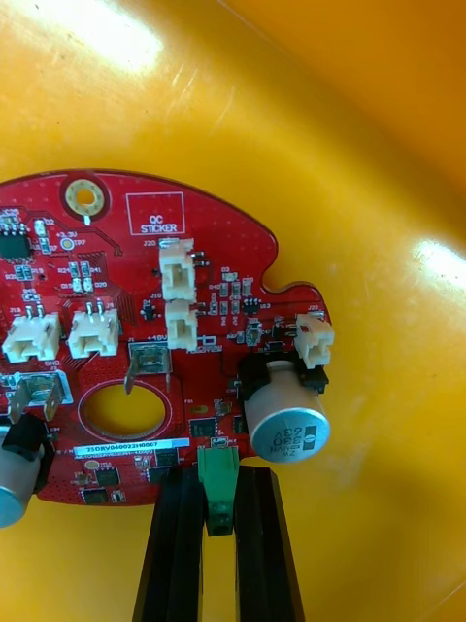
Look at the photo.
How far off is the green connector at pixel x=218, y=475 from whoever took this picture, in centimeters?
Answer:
9.4 cm.
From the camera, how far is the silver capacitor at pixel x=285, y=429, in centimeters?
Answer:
8.1 cm.
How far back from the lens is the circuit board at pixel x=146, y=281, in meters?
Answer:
0.079 m.
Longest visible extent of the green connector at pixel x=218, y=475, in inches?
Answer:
0.9 in.
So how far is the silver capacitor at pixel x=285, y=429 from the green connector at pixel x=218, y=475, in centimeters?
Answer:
2.5 cm.
